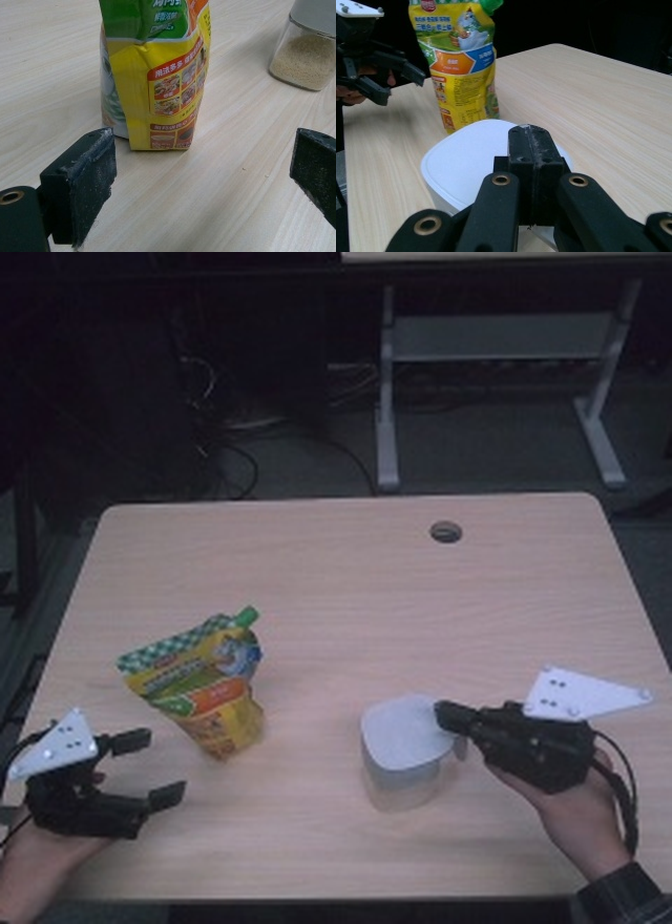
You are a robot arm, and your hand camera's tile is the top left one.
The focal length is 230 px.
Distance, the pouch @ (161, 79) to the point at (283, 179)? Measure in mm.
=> I get 132 mm.
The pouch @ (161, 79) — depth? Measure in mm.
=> Close to 113 mm.
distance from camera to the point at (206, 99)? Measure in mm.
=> The point at (206, 99) sits about 234 mm away.
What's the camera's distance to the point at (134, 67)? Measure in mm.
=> That's 107 mm.
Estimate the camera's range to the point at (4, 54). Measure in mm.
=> 259 mm, roughly.
